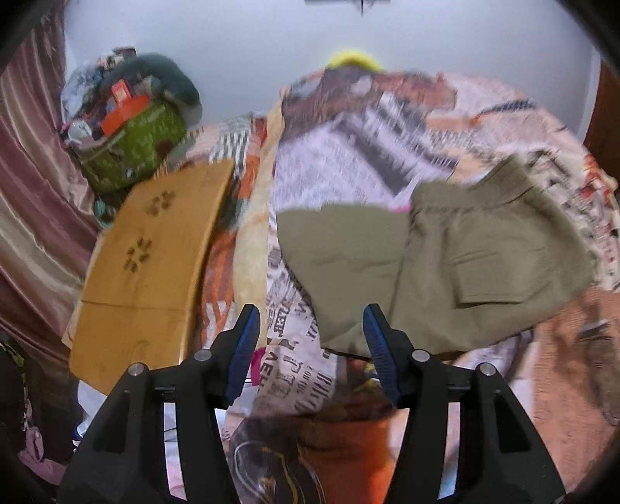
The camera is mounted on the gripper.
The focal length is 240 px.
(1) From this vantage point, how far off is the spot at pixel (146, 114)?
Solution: Close to 82.4 centimeters.
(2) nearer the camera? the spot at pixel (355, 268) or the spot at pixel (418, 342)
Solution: The spot at pixel (418, 342), it seems.
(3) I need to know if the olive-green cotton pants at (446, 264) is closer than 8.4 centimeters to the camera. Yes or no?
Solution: No.
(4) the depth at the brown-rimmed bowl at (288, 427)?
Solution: I can't see the brown-rimmed bowl here.
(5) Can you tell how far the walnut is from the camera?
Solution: I can't see the walnut here.
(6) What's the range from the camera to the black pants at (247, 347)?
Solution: I'd need a view that shows the black pants, and this one doesn't.
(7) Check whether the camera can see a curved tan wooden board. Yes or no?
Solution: Yes.
